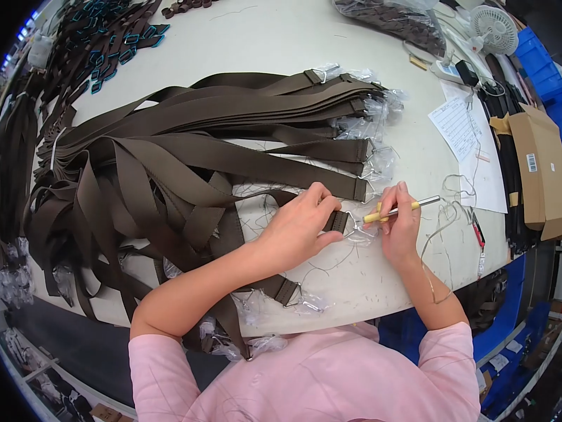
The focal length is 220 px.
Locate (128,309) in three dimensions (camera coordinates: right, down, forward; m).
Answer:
(-0.285, 0.178, 0.291)

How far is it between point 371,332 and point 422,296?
0.201 meters

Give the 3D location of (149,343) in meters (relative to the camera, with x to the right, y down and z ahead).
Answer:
(-0.176, 0.170, 0.203)

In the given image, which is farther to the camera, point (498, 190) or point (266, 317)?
point (498, 190)

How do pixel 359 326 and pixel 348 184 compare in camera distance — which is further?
pixel 359 326

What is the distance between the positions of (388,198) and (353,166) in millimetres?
95

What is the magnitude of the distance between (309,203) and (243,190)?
0.387 ft

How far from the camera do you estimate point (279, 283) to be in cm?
32.5

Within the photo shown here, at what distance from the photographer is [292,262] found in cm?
25.9

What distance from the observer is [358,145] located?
326 millimetres

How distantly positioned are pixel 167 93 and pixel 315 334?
1.742ft

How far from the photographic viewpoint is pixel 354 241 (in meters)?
0.335

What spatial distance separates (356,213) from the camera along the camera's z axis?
33.9 cm

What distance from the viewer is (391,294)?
0.327 m

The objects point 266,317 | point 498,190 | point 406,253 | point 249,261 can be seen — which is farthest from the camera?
point 498,190

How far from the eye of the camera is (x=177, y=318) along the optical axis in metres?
0.249

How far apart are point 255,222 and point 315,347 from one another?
0.753 ft

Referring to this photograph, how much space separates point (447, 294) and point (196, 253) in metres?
0.427

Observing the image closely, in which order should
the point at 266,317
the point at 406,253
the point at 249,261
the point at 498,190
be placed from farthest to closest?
the point at 498,190, the point at 266,317, the point at 406,253, the point at 249,261

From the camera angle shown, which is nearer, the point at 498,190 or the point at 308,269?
the point at 308,269

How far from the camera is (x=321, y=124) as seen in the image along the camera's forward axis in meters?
0.350

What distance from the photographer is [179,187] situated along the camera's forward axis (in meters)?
0.265

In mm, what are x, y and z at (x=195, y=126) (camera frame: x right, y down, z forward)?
(-142, -137, 313)
